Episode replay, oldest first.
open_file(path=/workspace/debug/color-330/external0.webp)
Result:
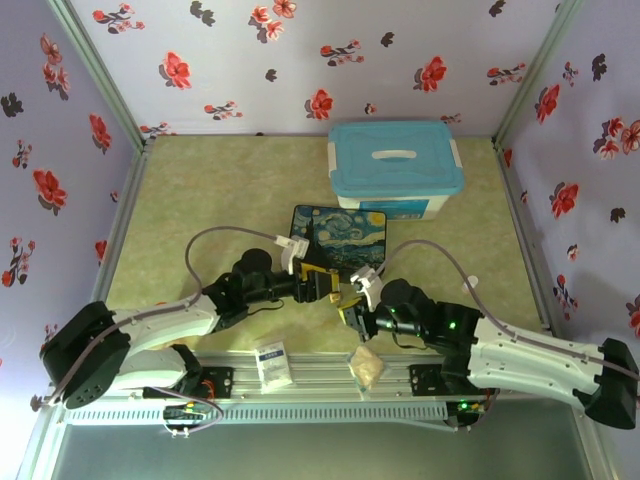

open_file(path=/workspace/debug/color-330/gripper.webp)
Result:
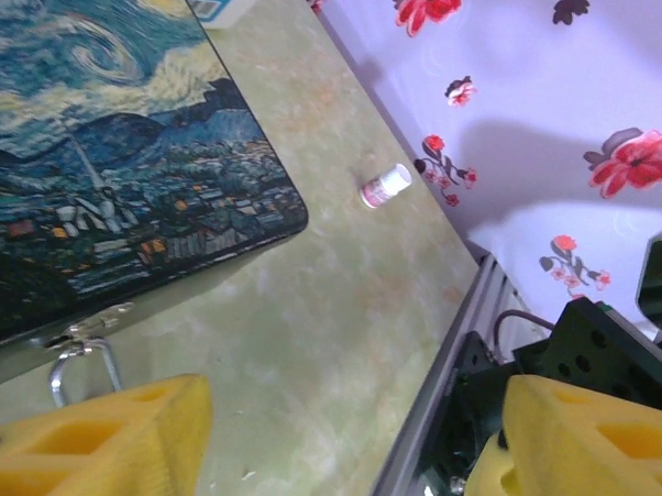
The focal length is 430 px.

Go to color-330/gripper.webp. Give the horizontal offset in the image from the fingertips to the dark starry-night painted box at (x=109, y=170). About 9.3 cm left, I think.
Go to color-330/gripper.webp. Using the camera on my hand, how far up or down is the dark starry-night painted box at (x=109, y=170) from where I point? About 1.5 cm up.
